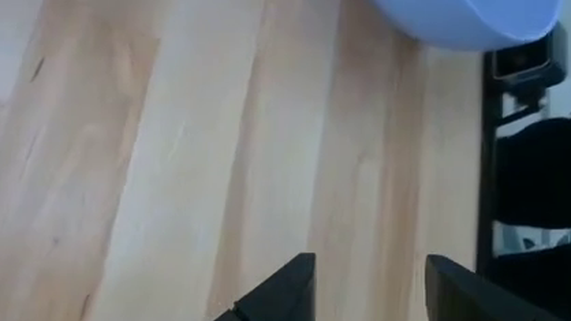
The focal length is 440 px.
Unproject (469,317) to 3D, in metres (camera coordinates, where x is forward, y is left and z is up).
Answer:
(0.074, -0.033, -0.028)

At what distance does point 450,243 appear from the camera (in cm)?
27.9

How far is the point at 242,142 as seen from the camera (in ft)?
0.698

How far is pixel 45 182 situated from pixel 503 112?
30.0 cm

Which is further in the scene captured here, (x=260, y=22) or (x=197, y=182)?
(x=260, y=22)

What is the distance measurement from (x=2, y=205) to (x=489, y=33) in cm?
22.4

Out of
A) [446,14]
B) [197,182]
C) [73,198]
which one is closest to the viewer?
[73,198]

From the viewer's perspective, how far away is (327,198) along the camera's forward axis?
0.765 ft

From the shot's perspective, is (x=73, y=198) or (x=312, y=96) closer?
(x=73, y=198)

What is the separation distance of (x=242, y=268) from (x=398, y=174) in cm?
11.6

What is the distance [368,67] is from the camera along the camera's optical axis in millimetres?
267

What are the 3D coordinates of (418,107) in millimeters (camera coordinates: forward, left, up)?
(285, -87, 35)

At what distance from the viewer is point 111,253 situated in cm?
17.4

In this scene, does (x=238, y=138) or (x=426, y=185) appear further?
(x=426, y=185)

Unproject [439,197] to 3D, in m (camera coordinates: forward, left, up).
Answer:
(0.281, -0.101, -0.024)

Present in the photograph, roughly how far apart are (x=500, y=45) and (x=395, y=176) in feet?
0.304

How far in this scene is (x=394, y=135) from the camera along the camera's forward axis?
0.881 feet

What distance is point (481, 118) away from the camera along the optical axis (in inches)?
12.73

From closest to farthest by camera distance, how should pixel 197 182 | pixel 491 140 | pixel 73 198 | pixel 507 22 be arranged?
1. pixel 73 198
2. pixel 197 182
3. pixel 507 22
4. pixel 491 140

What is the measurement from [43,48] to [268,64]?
0.318ft

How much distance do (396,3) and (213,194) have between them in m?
0.139

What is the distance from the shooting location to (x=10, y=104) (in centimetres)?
16.8

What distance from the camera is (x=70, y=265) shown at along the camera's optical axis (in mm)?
167
